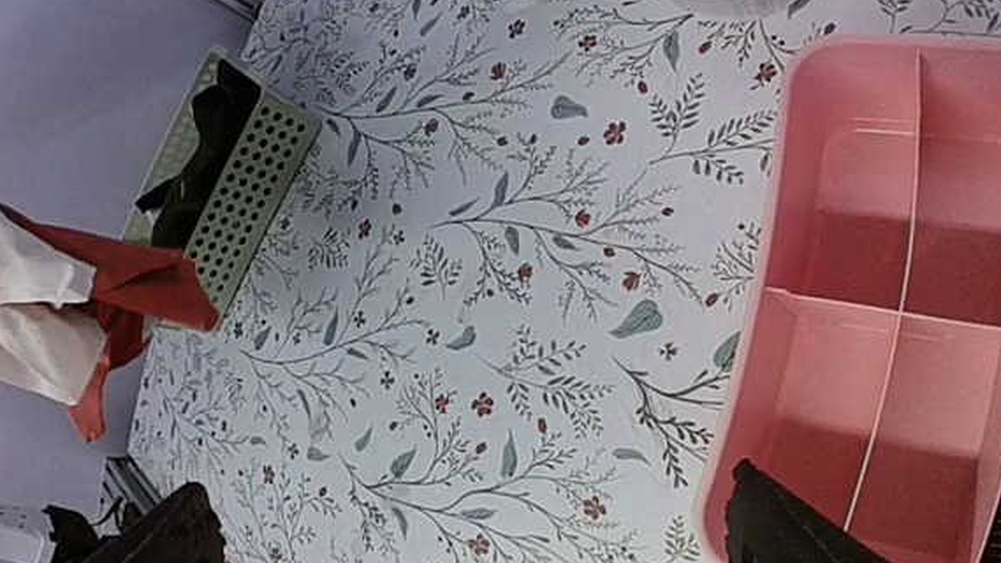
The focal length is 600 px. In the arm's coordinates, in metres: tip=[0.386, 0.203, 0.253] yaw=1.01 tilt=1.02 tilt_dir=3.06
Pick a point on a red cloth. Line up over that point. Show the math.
Red cloth: at (143, 282)
Where the gripper would land: (718, 468)
Error right in the picture ≈ -0.356 m
Error up in the picture ≈ 0.129 m
Picture right, in the arm's axes = (cos(yaw), sin(yaw)) = (cos(1.01), sin(1.01)) = (0.532, 0.847)
Picture up, in the arm's axes = (-sin(yaw), cos(yaw)) = (-0.847, 0.532)
Move = error right · picture right + error up · picture up = -0.356 · (0.532, 0.847) + 0.129 · (-0.847, 0.532) = (-0.299, -0.233) m
Goal = tip + move = (0.386, 0.203) + (-0.299, -0.233) = (0.087, -0.030) m
Length of the move = √((-0.299)² + (-0.233)²) = 0.379 m
Lined up before moving (within 0.02 m)? 0.379 ≥ 0.02, so no
